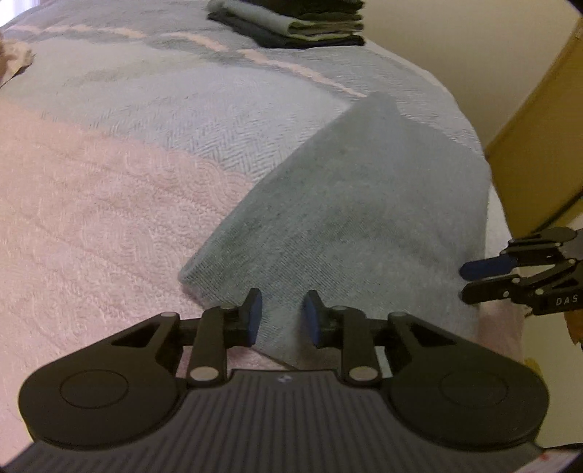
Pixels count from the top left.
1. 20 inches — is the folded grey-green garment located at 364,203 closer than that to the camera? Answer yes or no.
yes
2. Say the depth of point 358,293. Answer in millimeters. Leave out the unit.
166
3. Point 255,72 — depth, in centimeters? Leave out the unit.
30.5
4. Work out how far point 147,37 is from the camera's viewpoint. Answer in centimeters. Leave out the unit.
30.2
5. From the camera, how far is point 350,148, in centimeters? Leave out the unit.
24.6
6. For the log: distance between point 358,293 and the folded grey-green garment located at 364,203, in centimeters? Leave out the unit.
7.8
